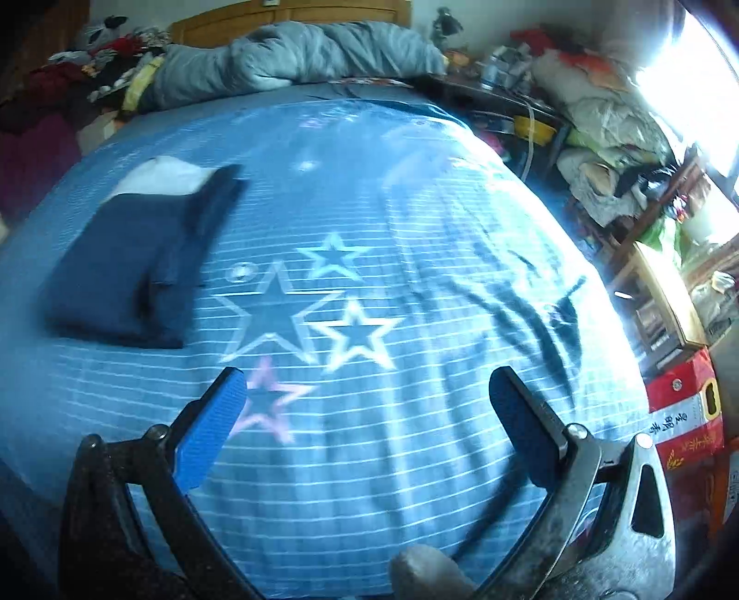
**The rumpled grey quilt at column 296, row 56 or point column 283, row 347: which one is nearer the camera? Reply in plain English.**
Going with point column 283, row 347.

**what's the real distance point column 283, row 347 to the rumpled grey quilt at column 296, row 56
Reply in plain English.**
Straight line: 119.7 cm.

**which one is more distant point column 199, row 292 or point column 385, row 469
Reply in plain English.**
Point column 199, row 292, by depth.

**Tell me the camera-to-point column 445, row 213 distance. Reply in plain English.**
Point column 445, row 213 sits about 31.4 cm away.

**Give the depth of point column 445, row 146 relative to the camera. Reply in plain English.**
It's 46.7 cm away.

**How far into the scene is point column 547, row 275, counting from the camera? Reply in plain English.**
26.1 cm or so.

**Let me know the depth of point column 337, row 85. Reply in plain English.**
That's 90.1 cm.

